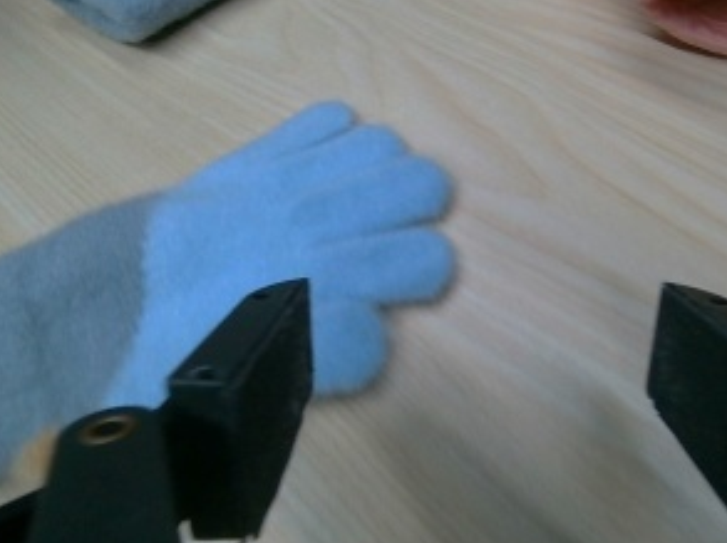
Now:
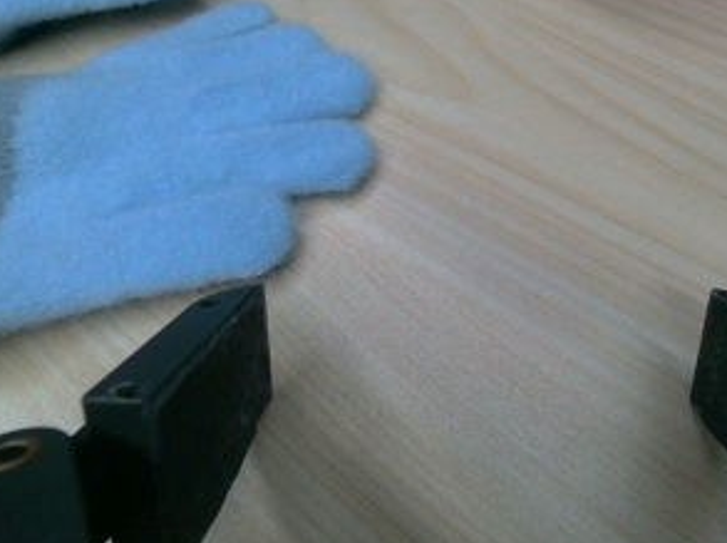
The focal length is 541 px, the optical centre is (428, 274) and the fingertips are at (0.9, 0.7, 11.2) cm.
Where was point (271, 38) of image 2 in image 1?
[356, 143]
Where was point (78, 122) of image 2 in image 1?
[194, 243]
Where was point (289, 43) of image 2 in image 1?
[372, 147]
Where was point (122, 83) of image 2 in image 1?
[229, 200]
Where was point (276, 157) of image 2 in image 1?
[368, 269]
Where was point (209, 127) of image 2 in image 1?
[307, 242]
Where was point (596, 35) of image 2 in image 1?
[661, 120]
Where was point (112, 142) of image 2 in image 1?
[224, 260]
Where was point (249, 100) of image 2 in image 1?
[341, 212]
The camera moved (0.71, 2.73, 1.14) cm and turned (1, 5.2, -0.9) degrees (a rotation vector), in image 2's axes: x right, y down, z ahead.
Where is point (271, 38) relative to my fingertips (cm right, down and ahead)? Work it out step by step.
In image 1: (356, 143)
Lens distortion: small
Without the rotation = (356, 143) rotated by (-1, -5.2, 0.9) degrees = (308, 149)
Parallax in y = 149 − 38 = 111 px
Pixels from centre = 149 − 274 = -125 px
Depth = (focal length × move down − pixels from centre × move ahead) ÷ parallax = (541 × 2.73 − (-125) × 1.14) ÷ 111 = (1476.93 − (-142.5)) ÷ 111 = 1619.43 ÷ 111 = 14.6 cm
Right of the camera = (x − centre x) × depth ÷ focal length = (271 − 428) × 14.6 ÷ 541 = -4.2 cm
Down from the camera = (y − centre y) × depth ÷ focal length = (38 − 274) × 14.6 ÷ 541 = -6.4 cm
From the fingertips = (right, down, depth) − fingertips = (-4.2, -6.4, 14.6) − (0.9, 0.7, 11.2) = (-5.1, -7.1, 3.4) cm
Would closing now pinch that exact spot? no
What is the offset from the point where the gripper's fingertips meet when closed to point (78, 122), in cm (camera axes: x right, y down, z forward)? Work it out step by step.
In image 1: (194, 243)
Lens distortion: small
Without the rotation = (194, 243) rotated by (-1, -5.2, 0.9) degrees = (134, 247)
Parallax in y = 247 − 122 = 125 px
Pixels from centre = 247 − 274 = -27 px
Depth = (focal length × move down − pixels from centre × move ahead) ÷ parallax = (541 × 2.73 − (-27) × 1.14) ÷ 125 = (1476.93 − (-30.78)) ÷ 125 = 1507.71 ÷ 125 = 12.1 cm
Right of the camera = (x − centre x) × depth ÷ focal length = (78 − 428) × 12.1 ÷ 541 = -7.8 cm
Down from the camera = (y − centre y) × depth ÷ focal length = (122 − 274) × 12.1 ÷ 541 = -3.4 cm
From the fingertips = (right, down, depth) − fingertips = (-7.8, -3.4, 12.1) − (0.9, 0.7, 11.2) = (-8.7, -4.1, 0.9) cm
Would closing now pinch that exact spot? no
